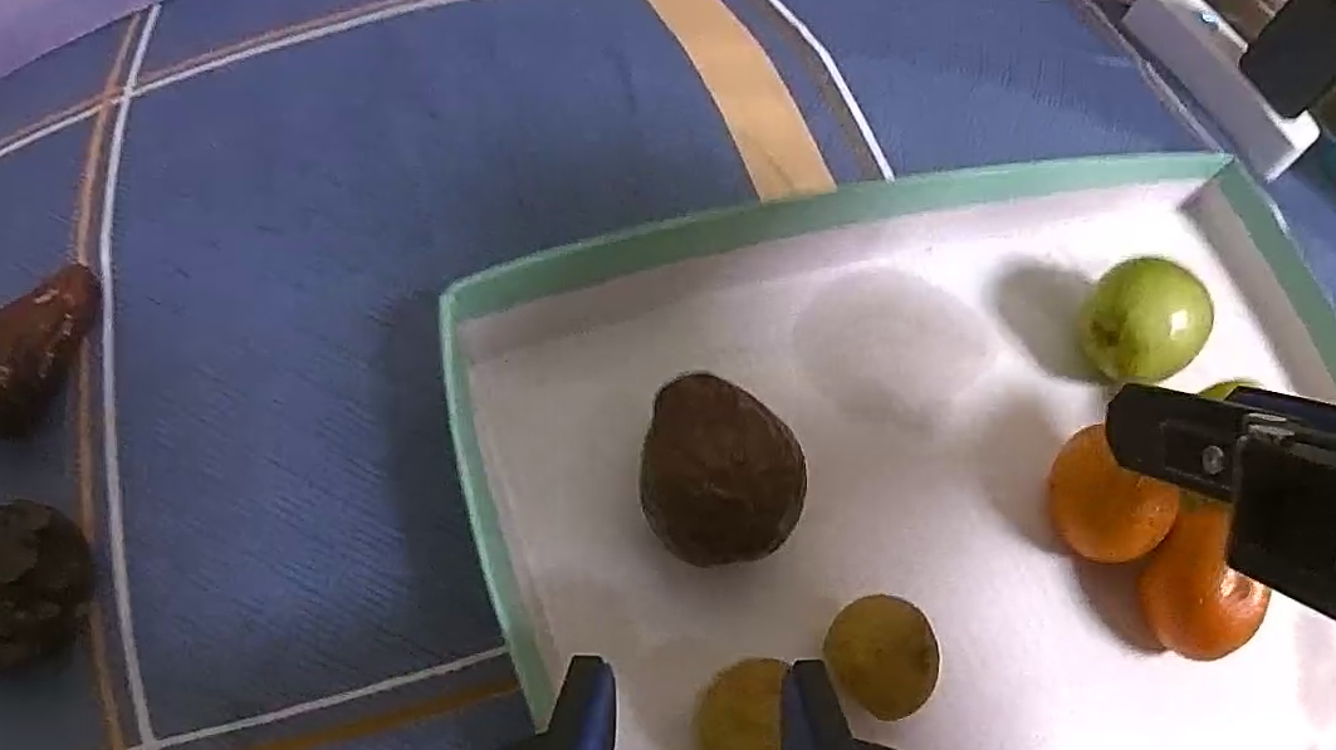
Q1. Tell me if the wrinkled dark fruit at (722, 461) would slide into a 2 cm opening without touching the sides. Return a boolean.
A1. false

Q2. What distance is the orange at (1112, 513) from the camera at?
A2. 16.8 cm

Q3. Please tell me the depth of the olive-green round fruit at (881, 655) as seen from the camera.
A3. 15.1 cm

